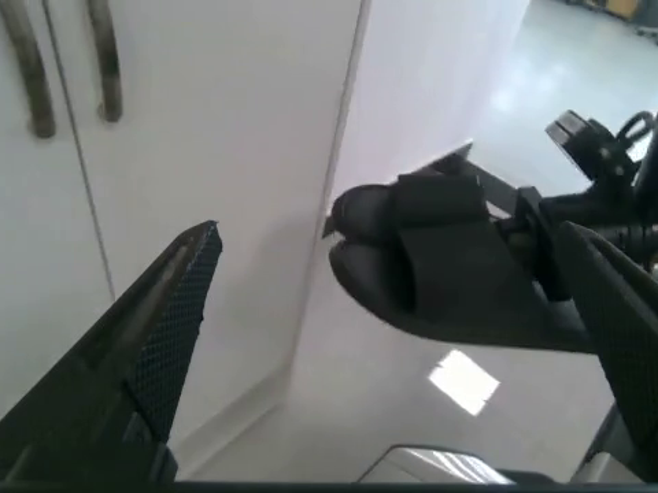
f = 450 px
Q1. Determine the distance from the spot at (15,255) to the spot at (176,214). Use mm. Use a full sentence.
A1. Going straight from the spot at (15,255) to the spot at (176,214) covers 117 mm.

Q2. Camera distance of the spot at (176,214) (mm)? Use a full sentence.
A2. From the viewpoint of this photo, the spot at (176,214) is 380 mm away.

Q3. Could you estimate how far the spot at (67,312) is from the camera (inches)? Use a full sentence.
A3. From the lens, the spot at (67,312) is about 13.7 in away.

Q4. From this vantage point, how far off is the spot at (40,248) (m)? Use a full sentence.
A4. Measured from the camera, the spot at (40,248) is 0.307 m away.

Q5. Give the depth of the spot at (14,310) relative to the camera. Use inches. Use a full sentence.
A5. The estimated depth of the spot at (14,310) from the camera is 12.4 in.

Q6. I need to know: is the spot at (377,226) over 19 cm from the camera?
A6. Yes.

